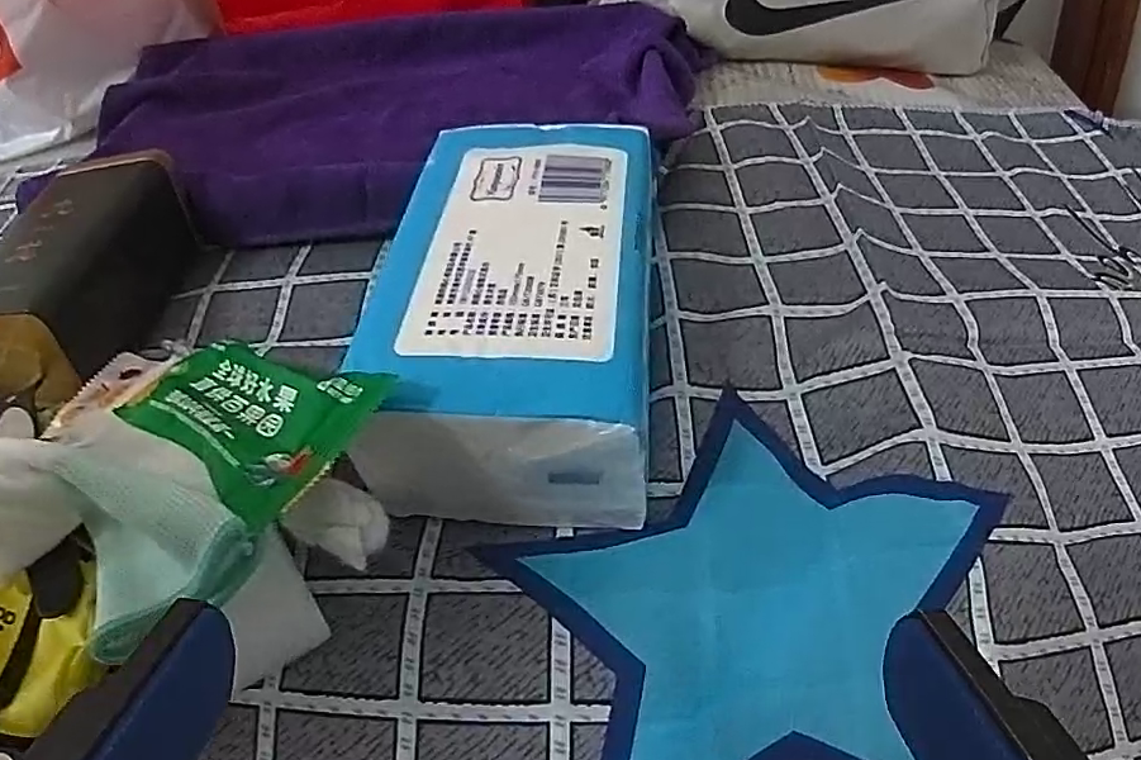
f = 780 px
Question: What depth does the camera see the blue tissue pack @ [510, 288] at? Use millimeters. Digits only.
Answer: 242

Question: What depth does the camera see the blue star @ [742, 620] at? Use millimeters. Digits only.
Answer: 216

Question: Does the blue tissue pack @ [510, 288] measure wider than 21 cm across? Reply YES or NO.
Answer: NO

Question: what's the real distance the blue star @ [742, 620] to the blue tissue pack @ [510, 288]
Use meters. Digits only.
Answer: 0.123

